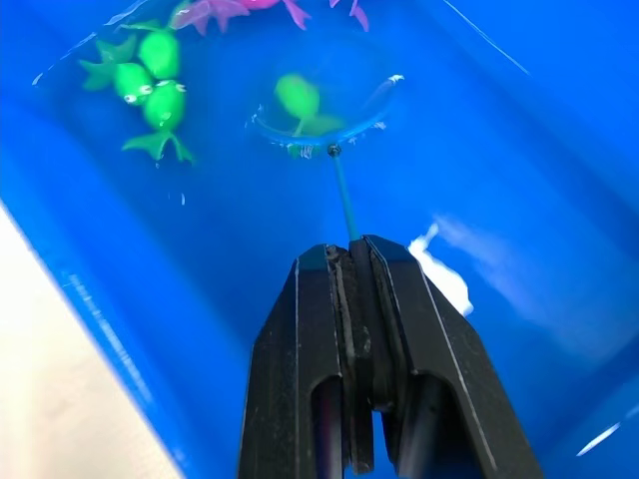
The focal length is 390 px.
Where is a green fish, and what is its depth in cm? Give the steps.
Position in the image: (163, 109)
Edge pixels: (157, 160), (162, 81)
Apparent size = √((162 - 157)² + (160 - 81)²) = 79 px
Real size ≈ 3.5 cm
Distance = focal length · real size / apparent size = 390 · 3.5 / 79 = 17.3 cm
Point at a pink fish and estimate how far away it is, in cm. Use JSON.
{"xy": [181, 20], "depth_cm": 18.6}
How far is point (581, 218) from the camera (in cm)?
16.3
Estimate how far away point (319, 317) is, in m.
0.063
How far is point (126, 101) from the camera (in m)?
0.176
